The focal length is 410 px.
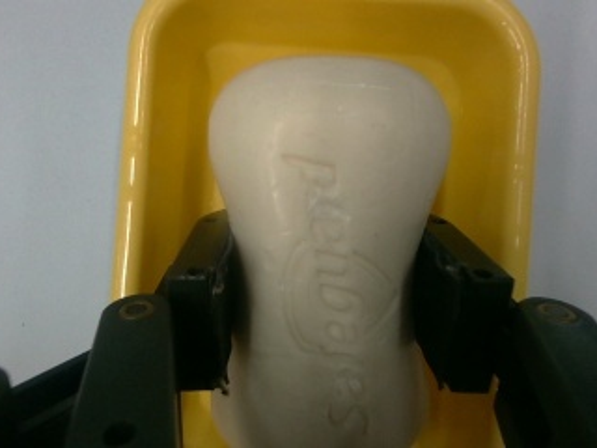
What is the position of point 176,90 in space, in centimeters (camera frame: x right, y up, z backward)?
(-3.1, 3.4, -10.1)

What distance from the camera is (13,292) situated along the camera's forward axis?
0.396ft

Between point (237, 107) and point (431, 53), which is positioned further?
point (431, 53)

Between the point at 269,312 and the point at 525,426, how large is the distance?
4.3 cm

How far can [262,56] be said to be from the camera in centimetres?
10.7

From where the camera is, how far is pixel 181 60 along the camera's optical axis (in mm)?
100

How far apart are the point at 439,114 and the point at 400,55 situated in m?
0.041

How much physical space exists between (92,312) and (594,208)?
0.159 meters

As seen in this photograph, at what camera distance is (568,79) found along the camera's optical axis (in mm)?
129

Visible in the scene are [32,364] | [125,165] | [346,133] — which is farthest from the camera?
[32,364]

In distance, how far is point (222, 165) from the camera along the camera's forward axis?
73mm

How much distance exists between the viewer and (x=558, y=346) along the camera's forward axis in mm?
59

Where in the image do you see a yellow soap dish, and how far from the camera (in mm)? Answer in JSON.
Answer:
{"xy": [129, 187], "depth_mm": 91}

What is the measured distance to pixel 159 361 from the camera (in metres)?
0.054

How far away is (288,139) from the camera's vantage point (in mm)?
66

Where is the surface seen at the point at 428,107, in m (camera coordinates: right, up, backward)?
(0.022, 0.020, -0.071)

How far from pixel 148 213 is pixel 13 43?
0.080m

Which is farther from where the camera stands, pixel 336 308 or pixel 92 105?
pixel 92 105
